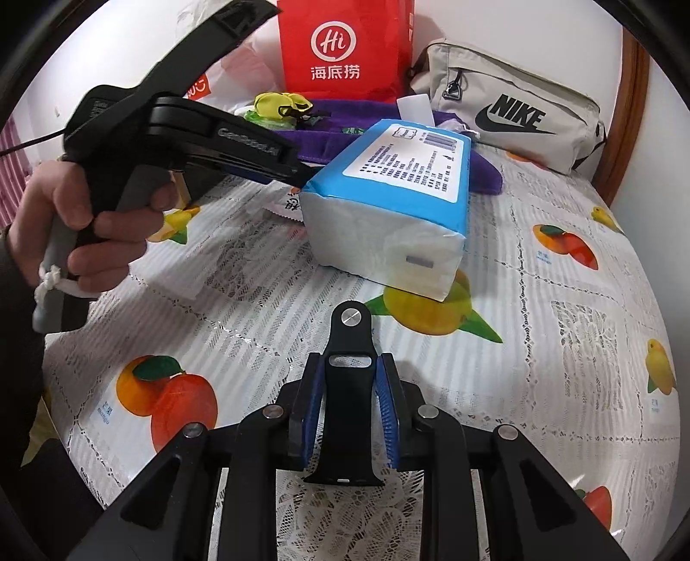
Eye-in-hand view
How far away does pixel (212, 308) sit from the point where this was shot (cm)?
About 15.2 centimetres
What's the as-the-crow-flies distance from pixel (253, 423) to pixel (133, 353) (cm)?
About 13.1 centimetres
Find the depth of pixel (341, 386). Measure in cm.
About 11.4 centimetres
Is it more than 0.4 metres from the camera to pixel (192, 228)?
No
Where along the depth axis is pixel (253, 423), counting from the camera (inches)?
About 2.7 inches
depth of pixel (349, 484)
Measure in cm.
About 9.1 centimetres
